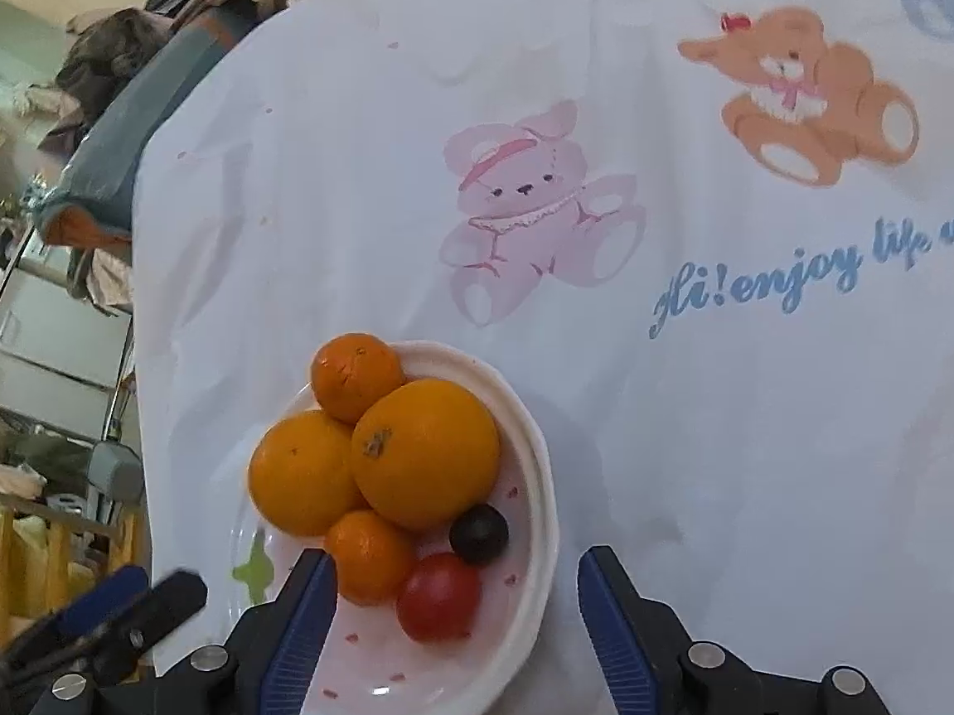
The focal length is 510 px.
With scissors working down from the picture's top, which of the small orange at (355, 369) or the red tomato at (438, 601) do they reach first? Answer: the small orange
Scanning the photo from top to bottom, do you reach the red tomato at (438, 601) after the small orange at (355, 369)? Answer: yes
